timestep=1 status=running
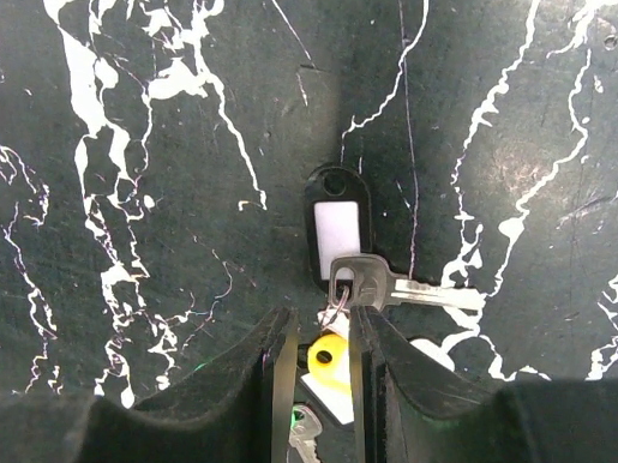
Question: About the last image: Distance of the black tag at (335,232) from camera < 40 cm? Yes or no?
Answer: yes

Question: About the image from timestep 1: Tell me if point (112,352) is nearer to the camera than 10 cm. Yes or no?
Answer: no

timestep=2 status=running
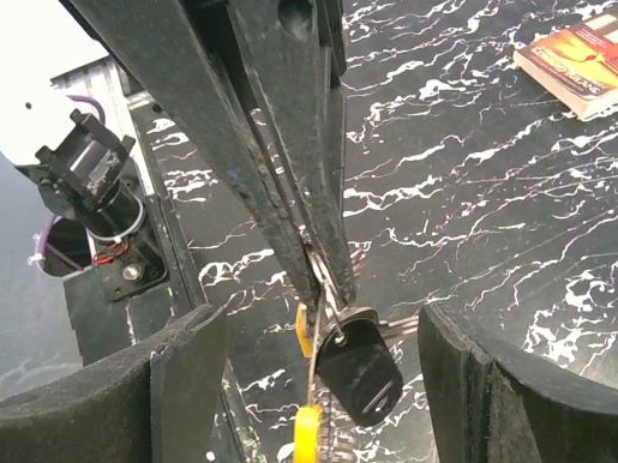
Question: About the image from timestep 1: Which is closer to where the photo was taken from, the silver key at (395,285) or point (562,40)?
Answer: point (562,40)

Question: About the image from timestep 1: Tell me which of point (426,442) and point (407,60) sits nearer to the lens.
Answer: point (426,442)

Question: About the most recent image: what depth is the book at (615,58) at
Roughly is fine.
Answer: approx. 55 cm

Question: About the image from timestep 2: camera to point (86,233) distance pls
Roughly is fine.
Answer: approx. 57 cm

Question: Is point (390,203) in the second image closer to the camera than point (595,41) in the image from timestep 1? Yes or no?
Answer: no

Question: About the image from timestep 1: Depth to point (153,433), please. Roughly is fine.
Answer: approx. 4 cm

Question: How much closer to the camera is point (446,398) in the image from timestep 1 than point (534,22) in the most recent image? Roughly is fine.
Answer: 57 cm

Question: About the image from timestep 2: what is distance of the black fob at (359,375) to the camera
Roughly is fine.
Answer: approx. 13 cm

